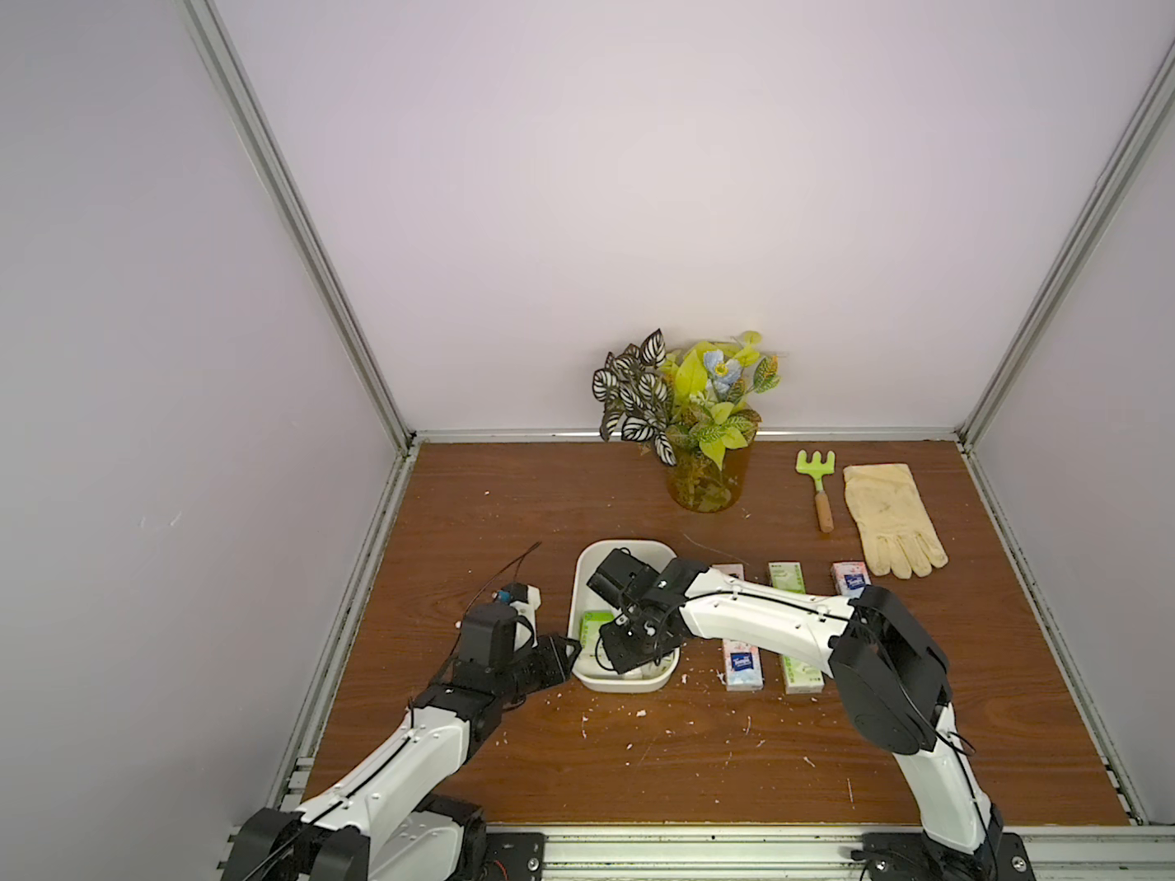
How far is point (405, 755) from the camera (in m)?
0.539
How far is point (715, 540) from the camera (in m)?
1.084
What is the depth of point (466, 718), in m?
0.613
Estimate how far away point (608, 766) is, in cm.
83.4
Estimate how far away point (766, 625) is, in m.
0.582
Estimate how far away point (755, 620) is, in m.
0.591
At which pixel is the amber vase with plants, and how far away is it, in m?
(694, 400), 0.983 m
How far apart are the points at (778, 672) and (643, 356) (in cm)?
54.6
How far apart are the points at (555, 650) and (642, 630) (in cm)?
15.8
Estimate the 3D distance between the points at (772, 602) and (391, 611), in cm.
69.1
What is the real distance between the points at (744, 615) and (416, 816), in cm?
41.6
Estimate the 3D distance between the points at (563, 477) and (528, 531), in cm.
14.2
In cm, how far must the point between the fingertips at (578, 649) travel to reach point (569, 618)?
4.7
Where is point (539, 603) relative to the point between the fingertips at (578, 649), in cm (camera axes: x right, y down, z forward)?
-4.9, -7.6, -4.6
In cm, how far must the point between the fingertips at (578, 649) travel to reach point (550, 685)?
10.4
